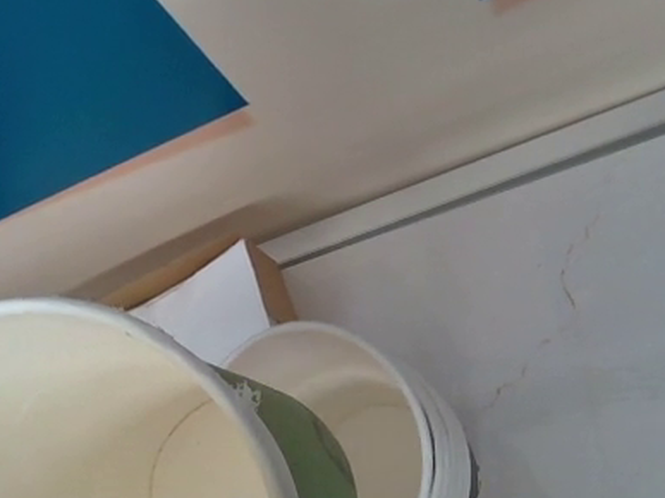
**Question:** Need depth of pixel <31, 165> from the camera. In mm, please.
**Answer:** It's roughly 364 mm from the lens.

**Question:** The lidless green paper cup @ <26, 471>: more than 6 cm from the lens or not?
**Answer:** Yep.

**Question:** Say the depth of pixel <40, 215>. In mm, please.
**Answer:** Close to 408 mm.

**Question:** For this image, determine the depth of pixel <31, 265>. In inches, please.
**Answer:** 18.0 in or so.

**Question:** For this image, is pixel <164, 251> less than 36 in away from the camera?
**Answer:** Yep.

